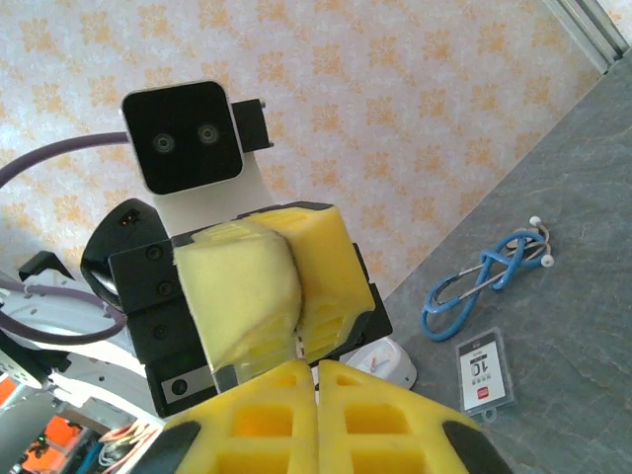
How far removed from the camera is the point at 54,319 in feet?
1.064

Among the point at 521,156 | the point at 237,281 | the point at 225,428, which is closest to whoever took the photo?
the point at 225,428

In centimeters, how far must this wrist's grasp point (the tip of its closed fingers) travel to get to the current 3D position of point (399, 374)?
41.3

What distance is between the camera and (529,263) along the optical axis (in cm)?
43.4

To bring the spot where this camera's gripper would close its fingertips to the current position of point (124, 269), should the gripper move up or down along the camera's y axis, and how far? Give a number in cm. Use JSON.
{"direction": "up", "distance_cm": 2.2}

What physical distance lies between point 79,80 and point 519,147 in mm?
764

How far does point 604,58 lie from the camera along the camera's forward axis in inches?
25.38

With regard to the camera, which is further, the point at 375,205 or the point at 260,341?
the point at 375,205

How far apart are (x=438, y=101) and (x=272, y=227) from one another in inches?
25.49

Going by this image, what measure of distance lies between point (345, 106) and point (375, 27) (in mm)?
133

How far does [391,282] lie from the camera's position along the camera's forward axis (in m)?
0.756

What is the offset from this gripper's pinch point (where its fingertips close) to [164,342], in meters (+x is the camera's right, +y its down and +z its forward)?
(-0.061, 0.007, 0.055)

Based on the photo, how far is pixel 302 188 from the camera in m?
0.695

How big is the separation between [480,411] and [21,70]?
2.638 ft

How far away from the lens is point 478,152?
696mm

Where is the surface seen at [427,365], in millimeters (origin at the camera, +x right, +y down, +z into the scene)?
(133, 165, 479)

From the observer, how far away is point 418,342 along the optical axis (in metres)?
0.525

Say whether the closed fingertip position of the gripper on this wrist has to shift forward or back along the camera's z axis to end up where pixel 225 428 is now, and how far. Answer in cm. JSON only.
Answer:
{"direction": "back", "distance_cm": 3.0}

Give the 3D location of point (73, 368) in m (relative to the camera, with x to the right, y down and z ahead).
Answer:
(-0.259, 0.142, 0.402)

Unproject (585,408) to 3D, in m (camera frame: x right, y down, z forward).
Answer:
(0.210, 0.138, 0.303)

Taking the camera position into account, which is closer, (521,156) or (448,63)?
(448,63)

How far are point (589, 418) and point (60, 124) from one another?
797mm

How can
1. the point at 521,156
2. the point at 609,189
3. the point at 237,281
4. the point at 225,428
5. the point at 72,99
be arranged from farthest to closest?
1. the point at 521,156
2. the point at 72,99
3. the point at 609,189
4. the point at 237,281
5. the point at 225,428

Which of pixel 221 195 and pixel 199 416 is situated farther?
pixel 221 195

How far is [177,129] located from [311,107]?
0.532 m

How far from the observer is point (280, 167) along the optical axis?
2.239ft

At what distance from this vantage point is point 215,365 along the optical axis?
0.096 metres
